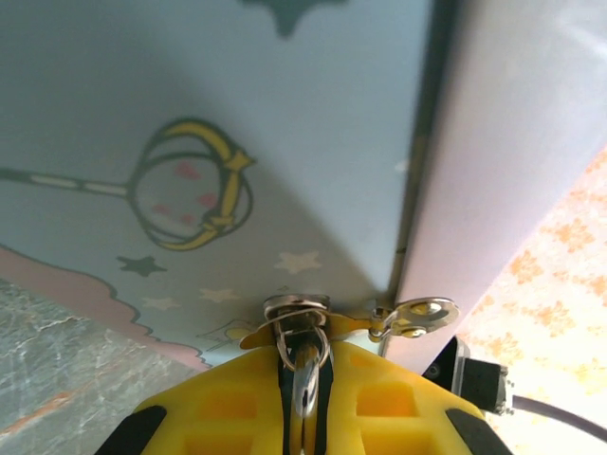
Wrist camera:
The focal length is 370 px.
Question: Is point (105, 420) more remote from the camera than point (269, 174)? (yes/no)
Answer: yes

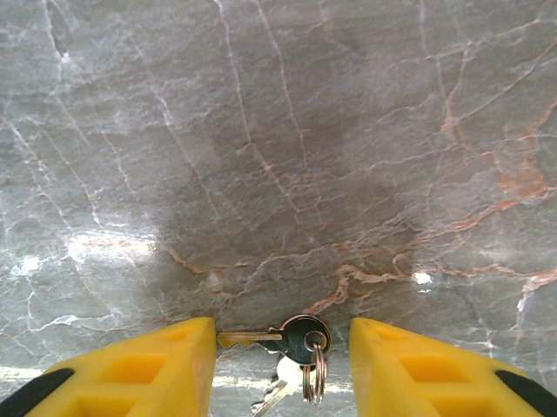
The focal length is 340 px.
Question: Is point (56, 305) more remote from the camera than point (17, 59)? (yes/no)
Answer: yes

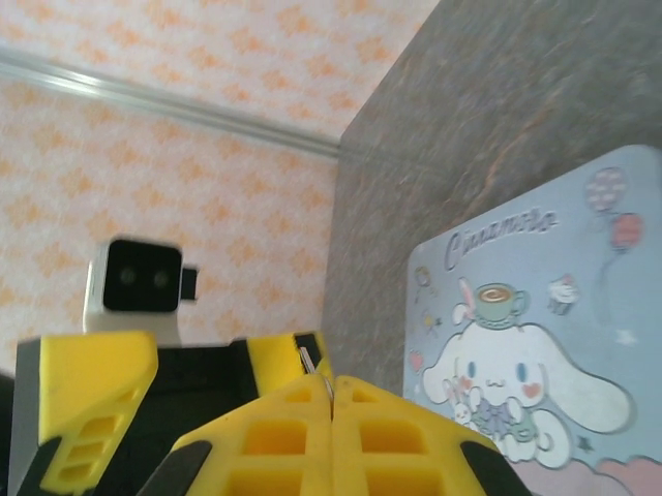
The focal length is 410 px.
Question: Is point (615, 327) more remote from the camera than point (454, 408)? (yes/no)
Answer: no

